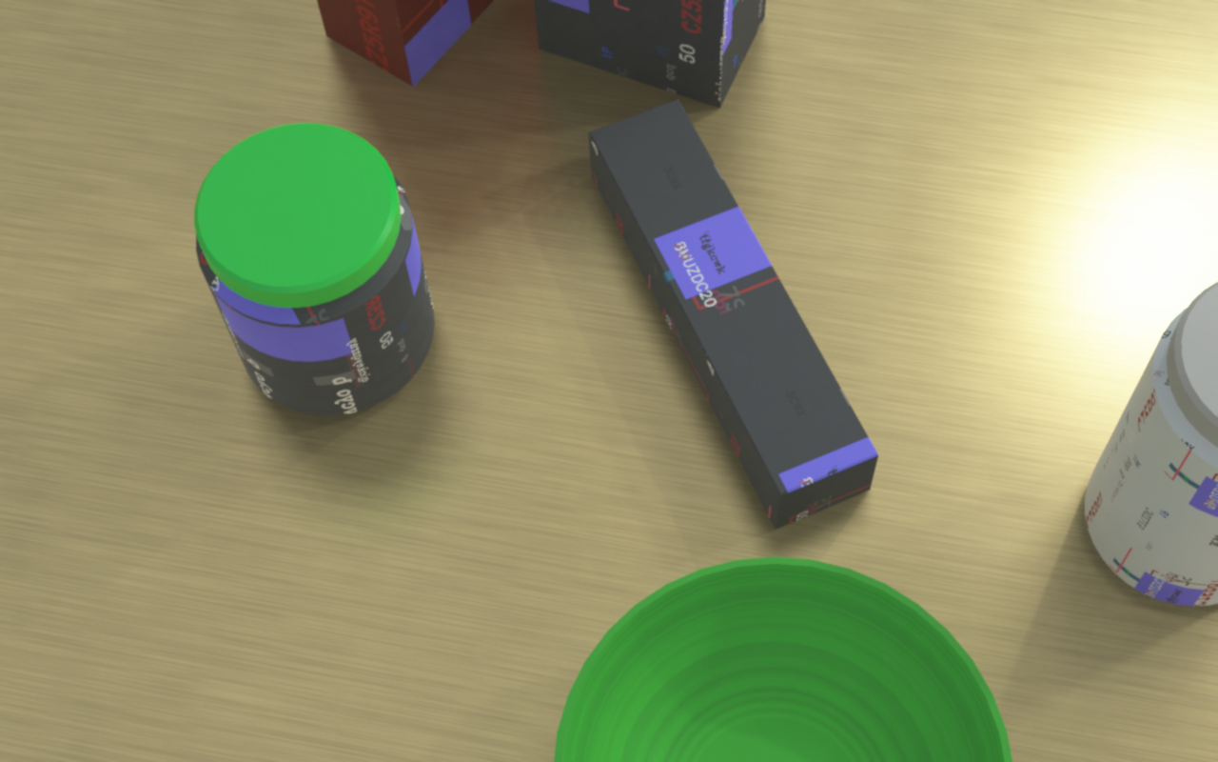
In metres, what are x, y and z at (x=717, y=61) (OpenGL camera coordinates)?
(0.051, 0.149, -0.826)

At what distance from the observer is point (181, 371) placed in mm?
799

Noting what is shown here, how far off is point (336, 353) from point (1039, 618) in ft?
1.020

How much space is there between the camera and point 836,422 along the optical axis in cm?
73.7

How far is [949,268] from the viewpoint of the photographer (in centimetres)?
81.3

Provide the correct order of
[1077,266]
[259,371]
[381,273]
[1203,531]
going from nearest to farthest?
1. [1203,531]
2. [381,273]
3. [259,371]
4. [1077,266]

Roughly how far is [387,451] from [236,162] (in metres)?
0.143

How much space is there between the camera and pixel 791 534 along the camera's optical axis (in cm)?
75.3

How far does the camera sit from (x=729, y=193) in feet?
2.597

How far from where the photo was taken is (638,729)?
0.700 metres

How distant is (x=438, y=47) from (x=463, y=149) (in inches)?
2.24

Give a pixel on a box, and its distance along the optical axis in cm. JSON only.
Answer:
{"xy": [731, 315], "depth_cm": 76.2}

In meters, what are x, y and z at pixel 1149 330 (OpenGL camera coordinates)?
(0.242, 0.023, -0.794)

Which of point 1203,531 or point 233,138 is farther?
point 233,138

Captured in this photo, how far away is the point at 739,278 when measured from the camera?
0.771 m

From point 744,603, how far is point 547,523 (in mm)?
100

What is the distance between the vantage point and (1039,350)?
791mm

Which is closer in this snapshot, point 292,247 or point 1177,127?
point 292,247
